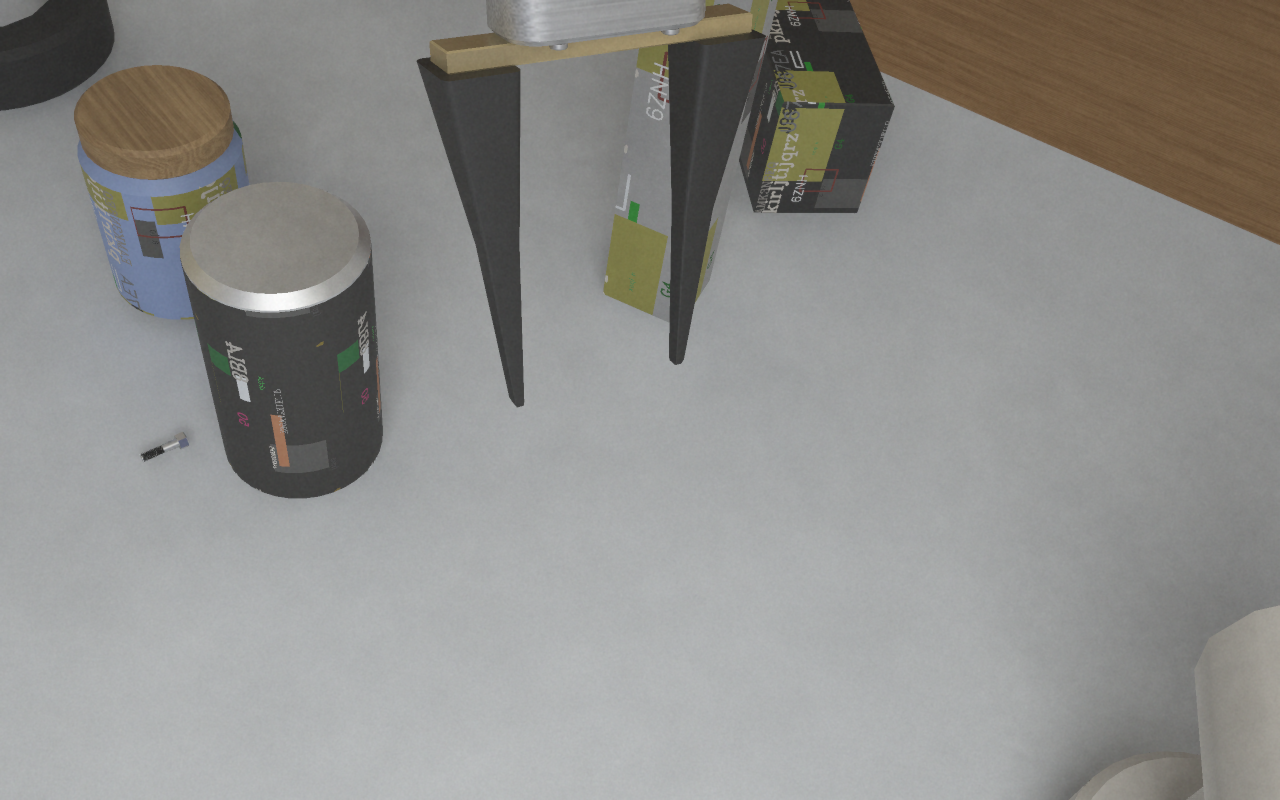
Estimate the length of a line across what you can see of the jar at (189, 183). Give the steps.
True size ≈ 6.5 cm
Edges: (95, 212), (246, 167)
Apparent size = √((246 - 95)² + (212 - 167)²) = 158 px
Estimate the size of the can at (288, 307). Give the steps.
True size ≈ 13.1 cm
Edges: (260, 183), (331, 493)
Apparent size = √((331 - 260)² + (493 - 183)²) = 318 px
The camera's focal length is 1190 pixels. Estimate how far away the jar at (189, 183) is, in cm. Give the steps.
Distance from the camera = focal length · true size / apparent size = 1190 · 6.5 / 158 = 49.0 cm
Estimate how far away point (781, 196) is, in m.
0.644
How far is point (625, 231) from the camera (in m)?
0.560
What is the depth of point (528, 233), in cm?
61.8
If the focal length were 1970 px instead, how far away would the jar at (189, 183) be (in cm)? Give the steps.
Distance from the camera = focal length · true size / apparent size = 1970 · 6.5 / 158 = 81.0 cm
